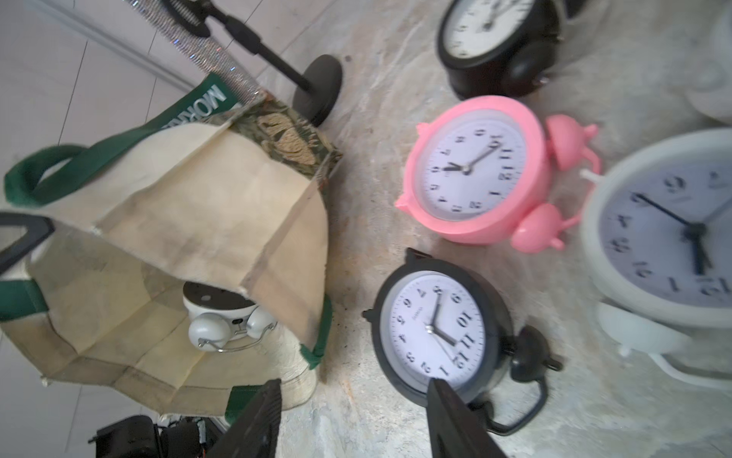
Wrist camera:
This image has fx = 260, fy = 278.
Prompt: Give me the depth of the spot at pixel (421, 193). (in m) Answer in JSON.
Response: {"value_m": 0.23}

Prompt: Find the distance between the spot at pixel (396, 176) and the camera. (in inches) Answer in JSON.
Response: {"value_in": 11}

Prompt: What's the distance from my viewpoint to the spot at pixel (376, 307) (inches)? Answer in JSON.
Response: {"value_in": 9}

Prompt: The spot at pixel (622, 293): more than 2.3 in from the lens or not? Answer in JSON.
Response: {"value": true}

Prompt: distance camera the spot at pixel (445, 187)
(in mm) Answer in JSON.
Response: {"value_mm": 217}

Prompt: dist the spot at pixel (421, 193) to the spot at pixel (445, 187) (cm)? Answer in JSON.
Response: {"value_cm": 2}

